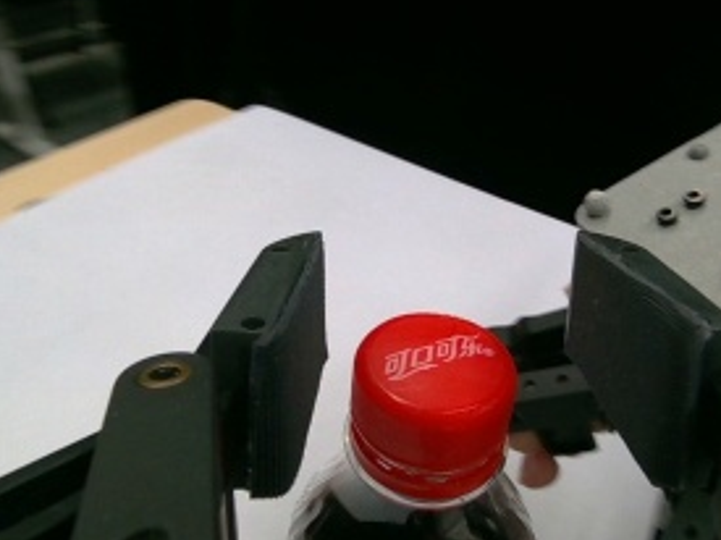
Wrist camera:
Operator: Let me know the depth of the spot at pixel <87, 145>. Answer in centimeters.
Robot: Looks like 59.1cm.
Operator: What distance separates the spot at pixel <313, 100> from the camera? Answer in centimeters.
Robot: Close to 122.6cm.
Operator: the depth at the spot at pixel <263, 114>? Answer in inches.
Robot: Looks like 24.8in.
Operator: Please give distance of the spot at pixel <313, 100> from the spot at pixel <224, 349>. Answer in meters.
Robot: Best guess: 1.207m.
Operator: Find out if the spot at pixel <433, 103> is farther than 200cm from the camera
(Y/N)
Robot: N
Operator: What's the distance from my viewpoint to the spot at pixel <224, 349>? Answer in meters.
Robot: The spot at pixel <224, 349> sits about 0.080m away.
